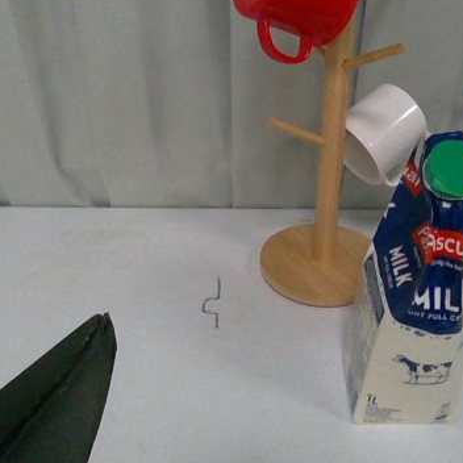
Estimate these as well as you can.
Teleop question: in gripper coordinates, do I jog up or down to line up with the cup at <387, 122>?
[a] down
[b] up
[a] down
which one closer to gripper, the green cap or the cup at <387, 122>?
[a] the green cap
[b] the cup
[a] the green cap
